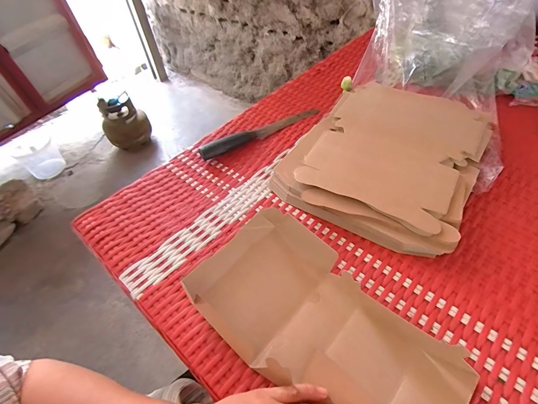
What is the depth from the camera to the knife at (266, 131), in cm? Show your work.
Edges: (199, 154), (318, 109)
Actual size across the line of sight ≈ 23.1 cm
Size in the image = √((318 − 199)² + (154 − 109)²) = 127 px
Focal length ≈ 290 px
Depth = focal length × actual size / size in the image = 290 × 23.1 / 127 = 52.7 cm
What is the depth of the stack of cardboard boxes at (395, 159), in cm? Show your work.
Edges: (270, 177), (460, 237)
Actual size across the line of sight ≈ 31.9 cm
Size in the image = √((460 − 270)² + (237 − 177)²) = 199 px
Depth = focal length × actual size / size in the image = 290 × 31.9 / 199 = 46.5 cm
